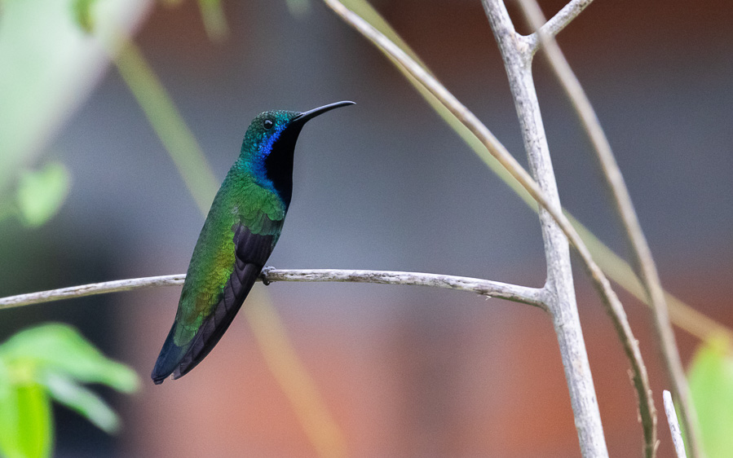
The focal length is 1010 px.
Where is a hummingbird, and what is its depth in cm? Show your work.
Location: (234, 240)
Edges: (161, 382), (290, 111)
Apparent size = √((290 − 161)² + (382 − 111)²) = 300 px
True size ≈ 9.9 cm
Depth = focal length × true size / apparent size = 1010 × 9.9 / 300 = 33.3 cm
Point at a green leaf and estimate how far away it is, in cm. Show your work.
Location: (82, 402)
Edges: (46, 376), (119, 428)
Apparent size = √((119 − 46)² + (428 − 376)²) = 90 px
True size ≈ 3.6 cm
Depth = focal length × true size / apparent size = 1010 × 3.6 / 90 = 40.4 cm
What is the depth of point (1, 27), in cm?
33.6
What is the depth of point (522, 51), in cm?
27.3
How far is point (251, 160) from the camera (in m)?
0.377
